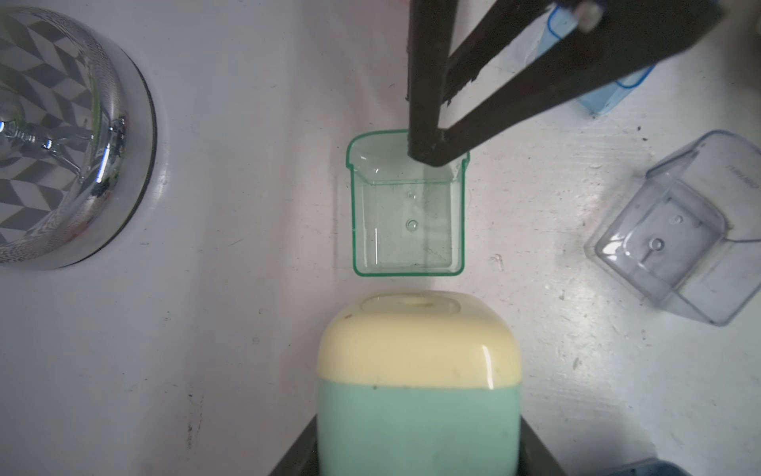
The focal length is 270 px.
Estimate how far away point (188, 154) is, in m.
0.17
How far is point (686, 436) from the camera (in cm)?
13.1
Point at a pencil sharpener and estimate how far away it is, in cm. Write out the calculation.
Location: (415, 383)
Edge pixels: (318, 383), (520, 383)
Size in the image = 520 - 318 = 202 px
True size ≈ 5.4 cm
Depth = focal length · true size / size in the image = 270 · 5.4 / 202 = 7.2 cm
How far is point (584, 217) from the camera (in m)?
0.14
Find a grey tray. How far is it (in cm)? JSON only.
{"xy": [675, 231], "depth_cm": 13.6}
